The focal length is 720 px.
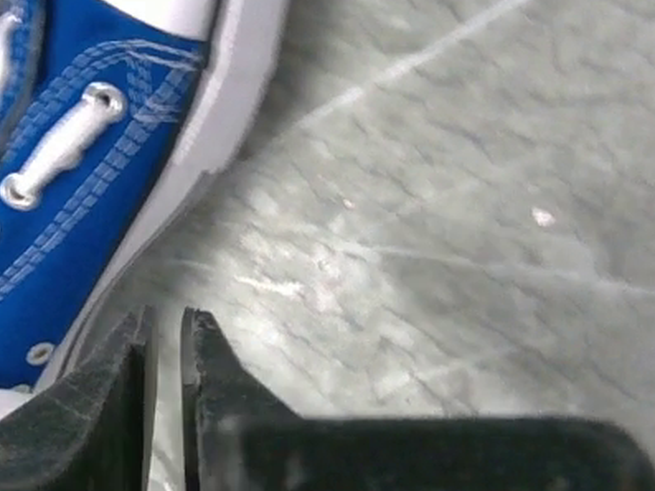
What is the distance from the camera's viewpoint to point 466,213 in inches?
7.34

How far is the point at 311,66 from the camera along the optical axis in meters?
0.197

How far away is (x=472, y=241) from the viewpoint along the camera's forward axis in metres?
0.186

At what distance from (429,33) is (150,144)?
0.075 metres

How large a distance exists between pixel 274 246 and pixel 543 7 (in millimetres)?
91

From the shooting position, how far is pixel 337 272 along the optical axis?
0.200 metres

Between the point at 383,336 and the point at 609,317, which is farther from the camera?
the point at 383,336

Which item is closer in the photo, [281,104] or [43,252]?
[43,252]

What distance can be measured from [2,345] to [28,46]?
0.081 metres

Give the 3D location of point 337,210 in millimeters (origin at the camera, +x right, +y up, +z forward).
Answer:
(2, 10, 199)

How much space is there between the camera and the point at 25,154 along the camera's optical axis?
0.172 meters

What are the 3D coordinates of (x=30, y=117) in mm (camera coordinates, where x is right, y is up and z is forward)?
(-76, 33, 172)

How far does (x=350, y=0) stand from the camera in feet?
0.629

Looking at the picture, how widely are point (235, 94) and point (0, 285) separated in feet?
0.260

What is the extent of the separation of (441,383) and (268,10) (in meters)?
0.103

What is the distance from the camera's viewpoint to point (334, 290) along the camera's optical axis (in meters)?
0.202

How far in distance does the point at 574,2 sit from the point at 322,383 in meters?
0.115

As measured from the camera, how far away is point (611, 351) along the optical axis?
17.7 centimetres

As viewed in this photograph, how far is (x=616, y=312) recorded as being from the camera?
0.578ft

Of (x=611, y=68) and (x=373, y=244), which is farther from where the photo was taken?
(x=373, y=244)

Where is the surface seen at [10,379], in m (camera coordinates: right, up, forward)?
(-0.091, -0.039, 0.194)
